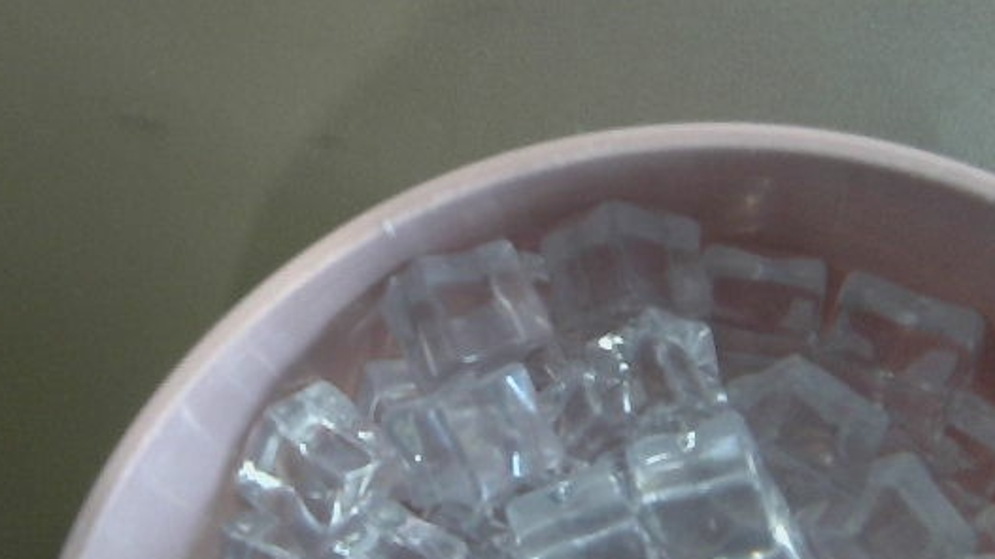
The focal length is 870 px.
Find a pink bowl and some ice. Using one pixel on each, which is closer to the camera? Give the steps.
Pink bowl: at (914, 218), depth ≈ 13.5 cm
Ice: at (622, 261), depth ≈ 17.0 cm
Compare the depths: 13.5 < 17.0
Closer to the camera: pink bowl
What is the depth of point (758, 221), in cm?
16.2
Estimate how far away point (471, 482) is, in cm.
16.6
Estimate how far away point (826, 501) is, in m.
0.16
